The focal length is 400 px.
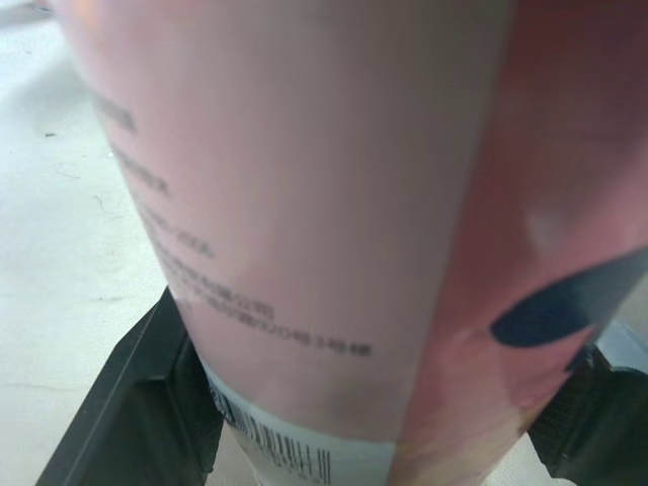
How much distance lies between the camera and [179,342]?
6.2 centimetres

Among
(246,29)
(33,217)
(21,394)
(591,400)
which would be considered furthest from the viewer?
(33,217)

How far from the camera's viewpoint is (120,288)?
0.406 feet

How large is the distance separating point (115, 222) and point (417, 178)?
137 millimetres

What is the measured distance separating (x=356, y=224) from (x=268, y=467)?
0.047 meters

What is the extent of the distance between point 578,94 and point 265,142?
27 millimetres

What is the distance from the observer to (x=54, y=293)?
12.2cm

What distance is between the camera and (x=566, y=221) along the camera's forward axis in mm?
40

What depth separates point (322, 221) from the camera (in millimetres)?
38

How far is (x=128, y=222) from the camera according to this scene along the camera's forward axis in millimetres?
144

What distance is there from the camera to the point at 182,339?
62 mm

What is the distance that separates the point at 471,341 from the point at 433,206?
20 millimetres

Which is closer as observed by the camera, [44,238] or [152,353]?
[152,353]

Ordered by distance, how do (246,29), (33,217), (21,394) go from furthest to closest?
(33,217) → (21,394) → (246,29)

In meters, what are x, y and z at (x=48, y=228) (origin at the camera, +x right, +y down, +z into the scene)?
(-0.098, -0.005, 0.140)

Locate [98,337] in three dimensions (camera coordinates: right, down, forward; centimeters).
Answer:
(-6.4, 2.7, 11.2)

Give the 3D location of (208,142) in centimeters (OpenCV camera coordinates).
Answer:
(-1.1, -1.0, 3.8)

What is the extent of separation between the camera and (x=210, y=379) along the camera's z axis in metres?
0.062

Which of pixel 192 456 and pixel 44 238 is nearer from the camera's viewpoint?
pixel 192 456

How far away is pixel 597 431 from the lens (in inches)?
2.37

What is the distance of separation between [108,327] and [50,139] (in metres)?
0.115

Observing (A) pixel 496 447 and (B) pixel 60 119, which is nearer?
(A) pixel 496 447
